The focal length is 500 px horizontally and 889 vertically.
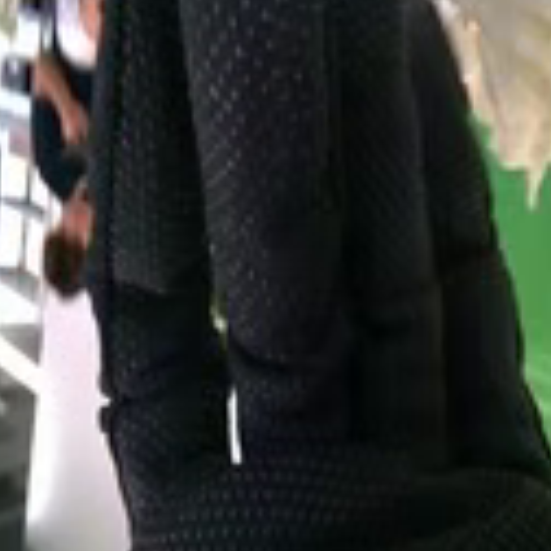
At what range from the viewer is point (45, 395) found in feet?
11.771

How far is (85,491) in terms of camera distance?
338.8 cm

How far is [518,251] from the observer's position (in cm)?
107.2

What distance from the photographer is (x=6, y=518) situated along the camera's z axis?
3961mm
